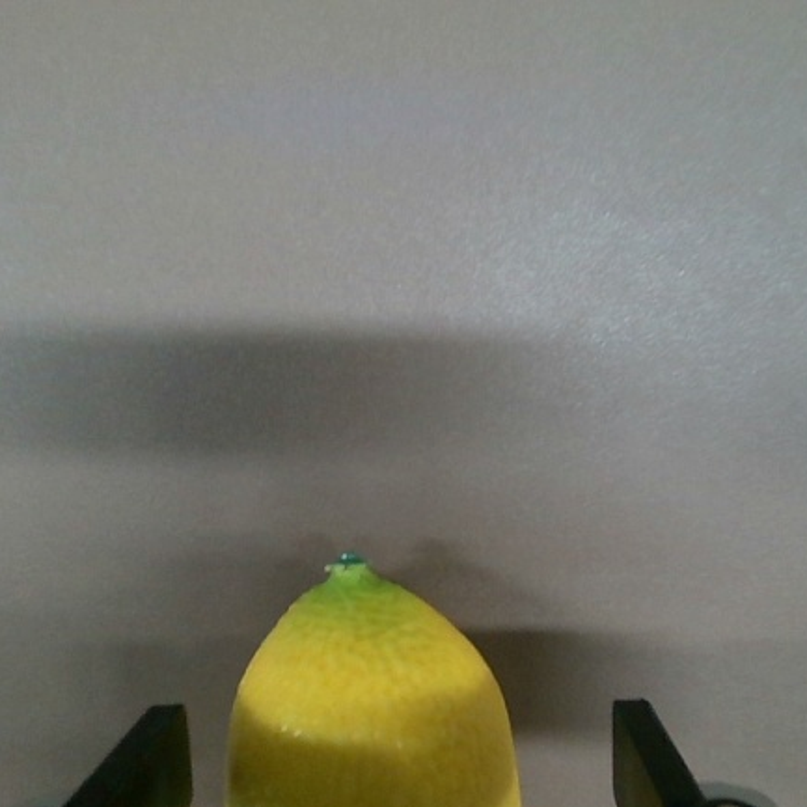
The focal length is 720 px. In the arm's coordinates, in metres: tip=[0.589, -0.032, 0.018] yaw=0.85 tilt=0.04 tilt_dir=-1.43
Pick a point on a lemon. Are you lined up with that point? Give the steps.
Lemon: pixel (373, 737)
Spot straight below the gripper: (402, 712)
Gap right in the image ≈ -0.002 m
Gap up in the image ≈ 0.013 m (measured parallel to the ground, though from here the point appears below the landing spot)
Image right, in the arm's axes = (cos(yaw), sin(yaw)) = (cos(0.85), sin(0.85)) = (0.660, 0.751)
Image up, in the arm's axes = (-sin(yaw), cos(yaw)) = (-0.751, 0.660)
Move = gap right × image right + gap up × image up = -0.002 × (0.660, 0.751) + 0.013 × (-0.751, 0.660) = (-0.011, 0.007) m
Target = tip + move = (0.589, -0.032) + (-0.011, 0.007) = (0.578, -0.025) m
Length of the move = √((-0.011)² + 0.007²) = 0.013 m
Lined up (within 0.02 m)? 0.013 < 0.02, so yes
